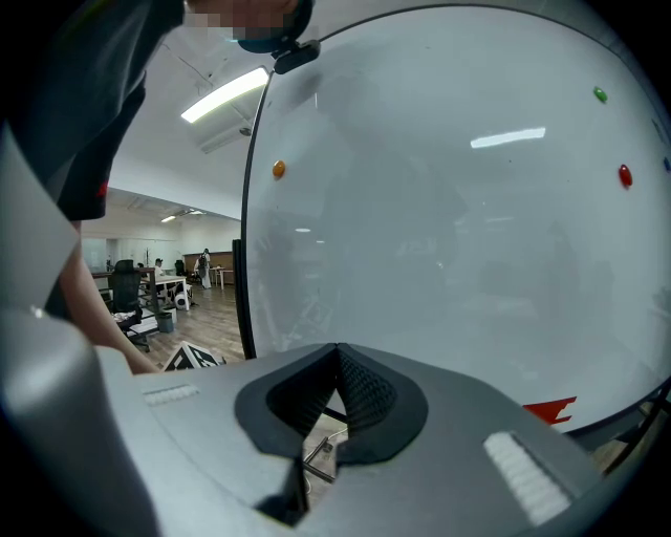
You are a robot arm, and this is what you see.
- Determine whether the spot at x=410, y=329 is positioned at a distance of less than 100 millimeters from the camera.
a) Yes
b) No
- b
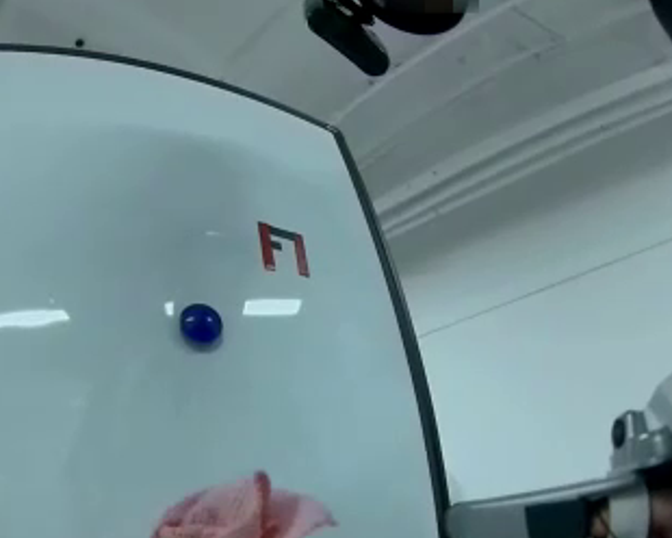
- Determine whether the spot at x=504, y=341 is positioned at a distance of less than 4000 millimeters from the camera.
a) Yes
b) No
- a
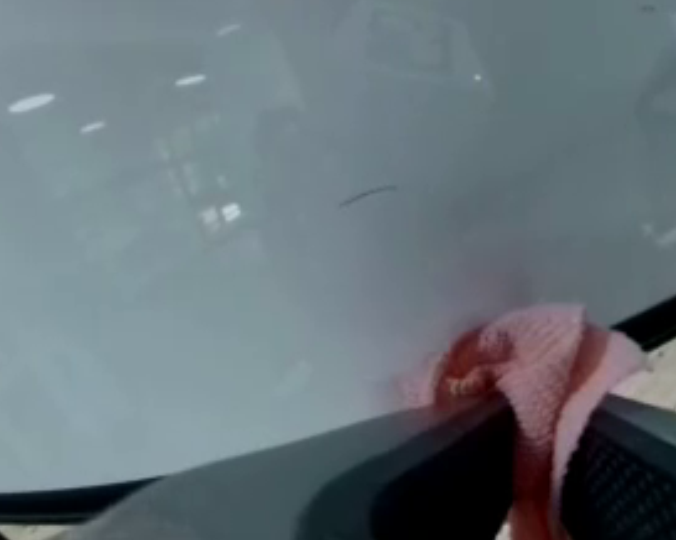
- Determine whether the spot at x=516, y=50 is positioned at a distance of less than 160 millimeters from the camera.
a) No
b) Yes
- b
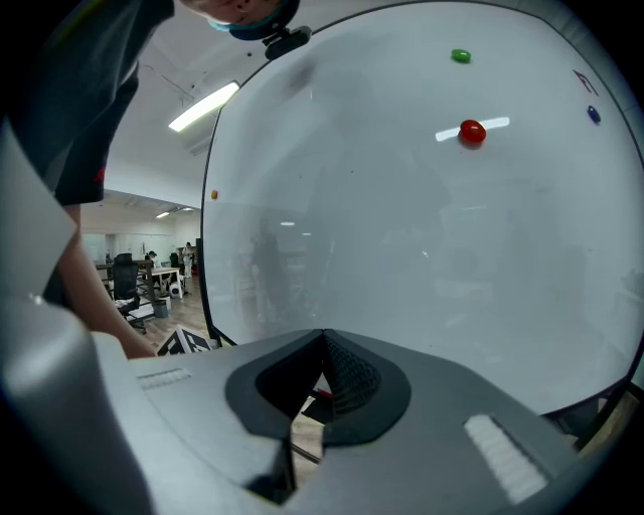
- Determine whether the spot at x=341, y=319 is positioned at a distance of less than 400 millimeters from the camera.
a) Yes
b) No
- a
